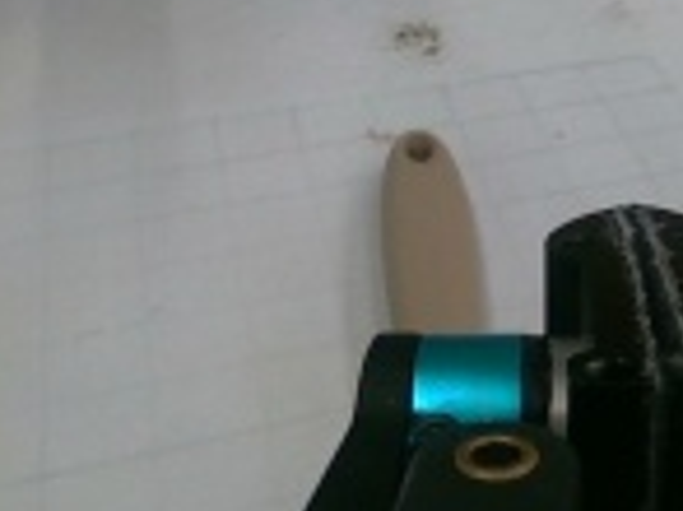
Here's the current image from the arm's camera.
Is the surface at 257,62 less than 50 centimeters out from the lens? Return JSON. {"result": true}
The handle at 439,234 to the surface at 615,485, how far (centimetres)? Return JSON. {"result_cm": 17.9}
What's the distance from my viewpoint to the handle at 439,234 (centimetres)? Return JSON. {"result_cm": 25.2}
What distance is the surface at 508,72 from the camera at (centimetres)? Return JSON. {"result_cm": 32.7}
What distance is the surface at 58,504 from the camera at (centimetres)? Return JSON. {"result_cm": 22.6}
checking depth order, the surface at 164,378 or the surface at 615,434 nearer the camera? Return JSON. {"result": "surface at 615,434"}
